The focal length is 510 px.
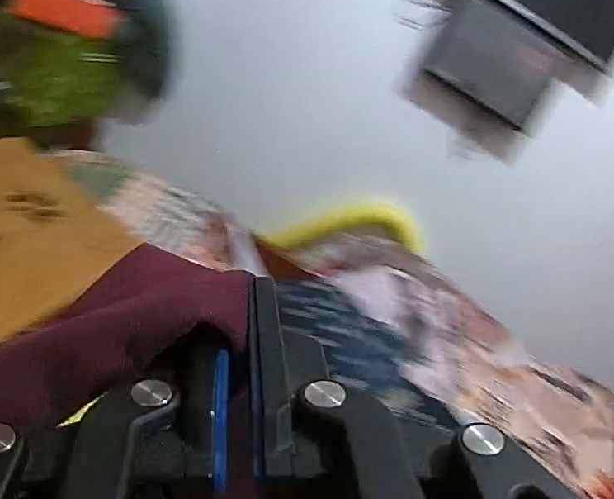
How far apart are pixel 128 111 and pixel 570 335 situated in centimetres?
176.8

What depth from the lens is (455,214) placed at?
157.5cm

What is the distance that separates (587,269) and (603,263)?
0.066 m

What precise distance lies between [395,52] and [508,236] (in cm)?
69.1

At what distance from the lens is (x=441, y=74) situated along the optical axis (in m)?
1.374

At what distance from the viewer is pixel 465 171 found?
60.16 inches

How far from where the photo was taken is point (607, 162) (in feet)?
4.699

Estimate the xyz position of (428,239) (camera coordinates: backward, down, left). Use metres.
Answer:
(-1.618, -0.024, -0.396)

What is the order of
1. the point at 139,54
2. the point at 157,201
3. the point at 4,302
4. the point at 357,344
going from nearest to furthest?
the point at 357,344 < the point at 4,302 < the point at 157,201 < the point at 139,54

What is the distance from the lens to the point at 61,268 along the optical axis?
0.591 m

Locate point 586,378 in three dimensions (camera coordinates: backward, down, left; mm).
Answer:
(-972, 302, -616)

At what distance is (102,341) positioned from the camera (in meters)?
0.103

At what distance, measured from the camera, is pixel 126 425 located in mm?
72

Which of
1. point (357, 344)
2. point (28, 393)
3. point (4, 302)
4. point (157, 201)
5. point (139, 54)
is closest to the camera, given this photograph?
point (28, 393)

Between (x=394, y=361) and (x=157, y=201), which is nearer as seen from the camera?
(x=394, y=361)

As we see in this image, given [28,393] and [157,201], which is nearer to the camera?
[28,393]

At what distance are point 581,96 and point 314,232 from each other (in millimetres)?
984

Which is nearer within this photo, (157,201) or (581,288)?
(157,201)

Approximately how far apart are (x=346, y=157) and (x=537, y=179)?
0.629 metres

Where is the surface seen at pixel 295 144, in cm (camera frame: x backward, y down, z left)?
(-158.9, -33.1, 3.4)

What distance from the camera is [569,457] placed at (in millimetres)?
785

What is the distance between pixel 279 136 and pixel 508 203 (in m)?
0.774

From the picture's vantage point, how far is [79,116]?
55.69 inches
